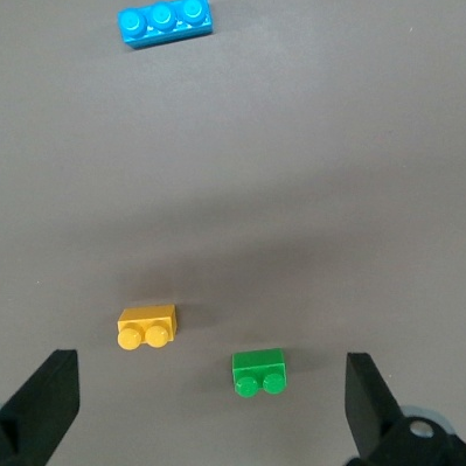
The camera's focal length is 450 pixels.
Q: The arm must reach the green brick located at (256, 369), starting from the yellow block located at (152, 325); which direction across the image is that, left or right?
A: right
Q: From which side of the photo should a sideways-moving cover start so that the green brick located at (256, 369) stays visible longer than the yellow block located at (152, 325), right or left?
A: left
